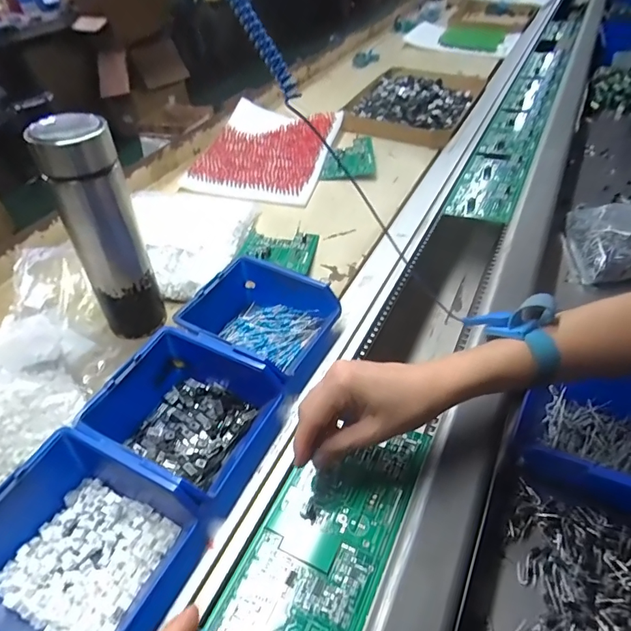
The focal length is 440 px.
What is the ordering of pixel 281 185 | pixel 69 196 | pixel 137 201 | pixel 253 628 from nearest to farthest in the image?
pixel 253 628 → pixel 69 196 → pixel 137 201 → pixel 281 185

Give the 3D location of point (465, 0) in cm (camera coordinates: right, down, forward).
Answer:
(51.6, -108.5, 153.0)

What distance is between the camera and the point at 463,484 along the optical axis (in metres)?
0.342

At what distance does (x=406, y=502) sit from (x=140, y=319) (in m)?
0.332

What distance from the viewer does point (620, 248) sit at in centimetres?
56.1

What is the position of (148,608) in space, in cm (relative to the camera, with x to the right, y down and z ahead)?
(-11.0, 19.3, 29.3)

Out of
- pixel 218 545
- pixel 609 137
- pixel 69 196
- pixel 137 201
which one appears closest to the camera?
pixel 218 545

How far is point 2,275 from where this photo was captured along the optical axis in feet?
1.772

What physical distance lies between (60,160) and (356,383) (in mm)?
297

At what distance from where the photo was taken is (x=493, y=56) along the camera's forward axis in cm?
112.8

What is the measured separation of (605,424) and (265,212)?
50.5 cm

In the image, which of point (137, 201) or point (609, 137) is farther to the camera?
point (609, 137)

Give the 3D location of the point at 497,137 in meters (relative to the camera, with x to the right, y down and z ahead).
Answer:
(0.324, -0.318, 0.792)

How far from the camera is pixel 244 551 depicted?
1.076 ft

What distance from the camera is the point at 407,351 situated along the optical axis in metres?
0.619

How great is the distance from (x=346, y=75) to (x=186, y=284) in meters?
0.903

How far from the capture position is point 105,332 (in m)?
0.492

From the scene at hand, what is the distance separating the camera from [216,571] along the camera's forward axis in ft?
1.033

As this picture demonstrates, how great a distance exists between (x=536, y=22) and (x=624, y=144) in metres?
0.587

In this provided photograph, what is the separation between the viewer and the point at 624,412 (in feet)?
1.322

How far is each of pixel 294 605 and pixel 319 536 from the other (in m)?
0.048

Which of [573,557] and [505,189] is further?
[505,189]

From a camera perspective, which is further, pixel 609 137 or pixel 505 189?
pixel 609 137
